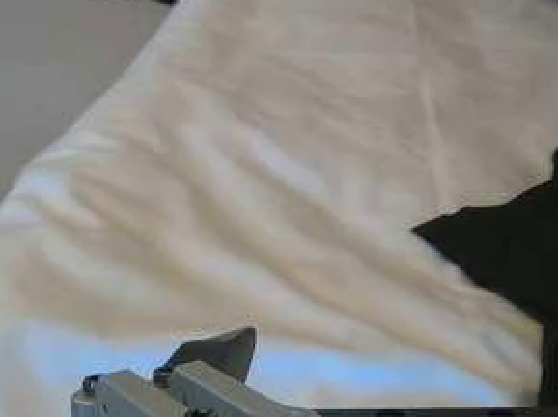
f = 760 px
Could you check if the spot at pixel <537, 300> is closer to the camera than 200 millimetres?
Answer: no
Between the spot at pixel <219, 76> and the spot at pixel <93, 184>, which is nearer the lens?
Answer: the spot at pixel <93, 184>
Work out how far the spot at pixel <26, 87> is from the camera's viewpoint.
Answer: 1110 millimetres
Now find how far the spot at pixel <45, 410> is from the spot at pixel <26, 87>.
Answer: 827 millimetres
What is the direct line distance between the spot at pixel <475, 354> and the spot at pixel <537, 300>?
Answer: 69 millimetres
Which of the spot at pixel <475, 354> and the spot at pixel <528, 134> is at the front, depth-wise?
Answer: the spot at pixel <475, 354>
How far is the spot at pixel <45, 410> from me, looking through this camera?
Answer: 364 millimetres
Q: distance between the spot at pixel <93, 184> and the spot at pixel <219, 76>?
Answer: 265 millimetres
